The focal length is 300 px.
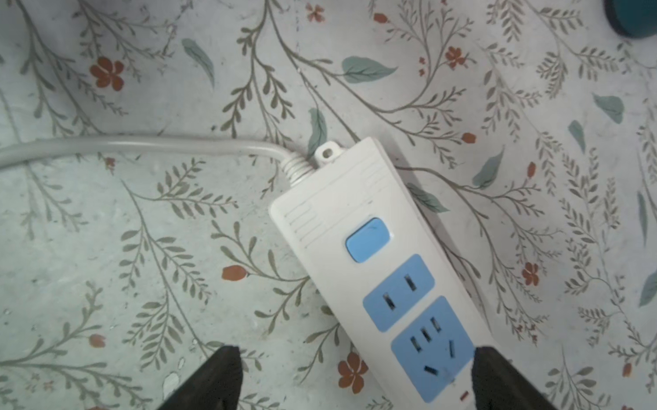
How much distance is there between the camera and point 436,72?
17.5 cm

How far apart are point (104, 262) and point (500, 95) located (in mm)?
238

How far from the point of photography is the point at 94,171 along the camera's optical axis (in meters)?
0.15

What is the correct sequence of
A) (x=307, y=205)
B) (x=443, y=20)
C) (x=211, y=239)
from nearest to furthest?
(x=307, y=205) → (x=211, y=239) → (x=443, y=20)

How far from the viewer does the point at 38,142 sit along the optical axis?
141 mm

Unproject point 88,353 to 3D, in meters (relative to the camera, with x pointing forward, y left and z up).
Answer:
(0.145, 0.106, -0.062)

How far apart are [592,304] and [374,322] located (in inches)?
6.95

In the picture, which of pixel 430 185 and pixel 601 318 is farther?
pixel 601 318

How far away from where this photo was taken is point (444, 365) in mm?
142

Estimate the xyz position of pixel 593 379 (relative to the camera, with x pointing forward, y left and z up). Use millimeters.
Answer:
(192, -188, -115)

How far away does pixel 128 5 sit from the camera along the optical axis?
0.487 ft

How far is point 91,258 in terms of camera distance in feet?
0.48

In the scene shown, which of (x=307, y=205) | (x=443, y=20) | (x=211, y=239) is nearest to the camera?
(x=307, y=205)

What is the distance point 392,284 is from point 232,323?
0.08 m

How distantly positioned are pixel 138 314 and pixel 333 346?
9.6 cm

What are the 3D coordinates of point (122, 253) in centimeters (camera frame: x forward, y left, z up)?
(14.7, 9.4, -2.1)

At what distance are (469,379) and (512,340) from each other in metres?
0.06

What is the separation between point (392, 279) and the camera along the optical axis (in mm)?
139

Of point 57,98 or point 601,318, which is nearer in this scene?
point 57,98

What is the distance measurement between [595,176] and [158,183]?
0.28 meters

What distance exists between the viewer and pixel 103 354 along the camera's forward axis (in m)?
0.15

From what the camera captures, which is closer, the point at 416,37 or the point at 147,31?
the point at 147,31

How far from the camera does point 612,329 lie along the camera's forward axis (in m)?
0.20
